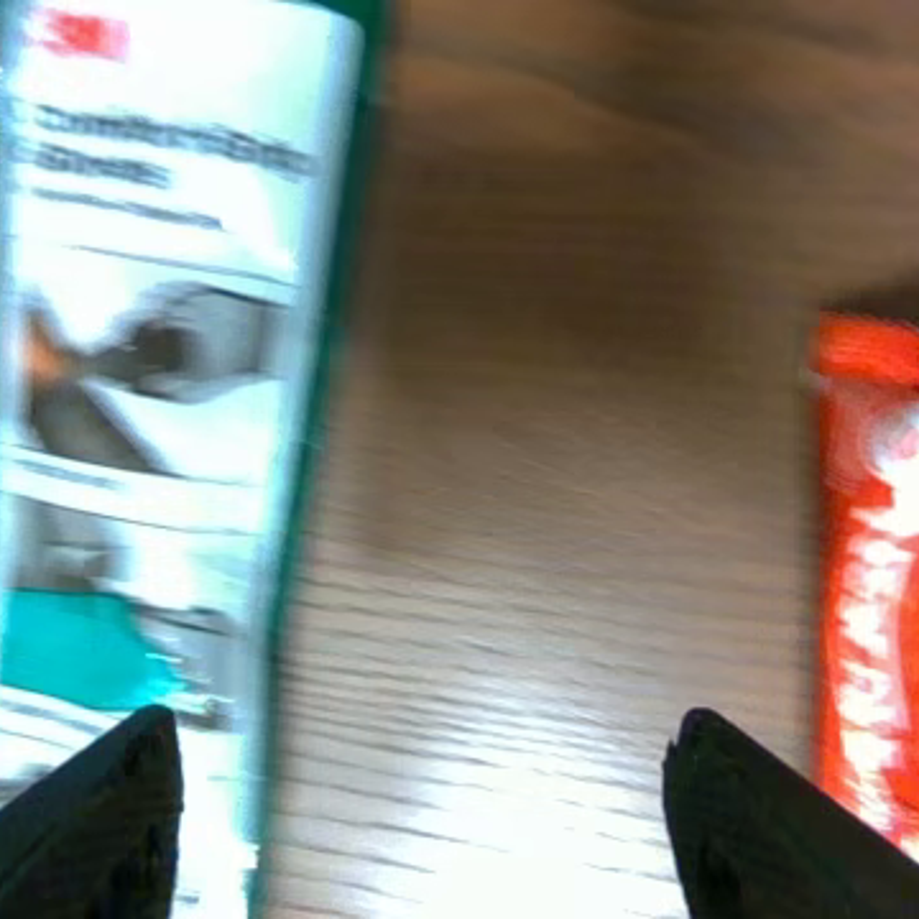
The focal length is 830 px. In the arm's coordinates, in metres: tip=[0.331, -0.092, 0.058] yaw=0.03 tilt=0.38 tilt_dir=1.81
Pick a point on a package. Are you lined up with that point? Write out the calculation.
Package: pixel (21, 192)
Spot straight below the gripper: (441, 600)
Offset right in the picture: about -0.087 m
Offset up in the picture: about 0.080 m
Picture right, in the arm's axes = (cos(yaw), sin(yaw)) = (cos(0.03), sin(0.03)) = (1.000, 0.030)
Picture up, in the arm's axes = (-sin(yaw), cos(yaw)) = (-0.030, 1.000)
Move = offset right * picture right + offset up * picture up = -0.087 * (1.000, 0.030) + 0.080 * (-0.030, 1.000) = (-0.089, 0.077) m
Target = tip + move = (0.331, -0.092) + (-0.089, 0.077) = (0.242, -0.015) m
Distance to move = sqrt((-0.089)^2 + 0.077^2) = 0.118 m
Lined up (within 0.02 m)? 0.118 >= 0.02, so no
